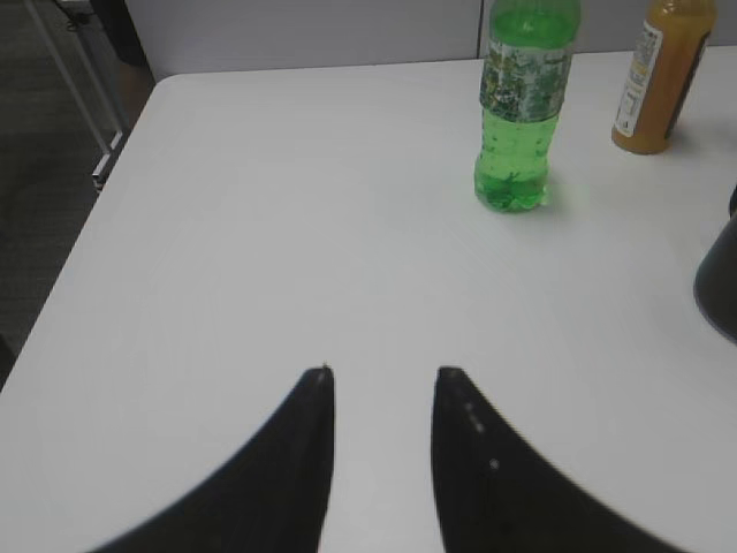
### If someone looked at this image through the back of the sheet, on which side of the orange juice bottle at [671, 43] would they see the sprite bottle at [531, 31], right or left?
right

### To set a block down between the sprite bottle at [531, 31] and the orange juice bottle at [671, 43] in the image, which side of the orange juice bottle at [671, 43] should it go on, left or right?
left

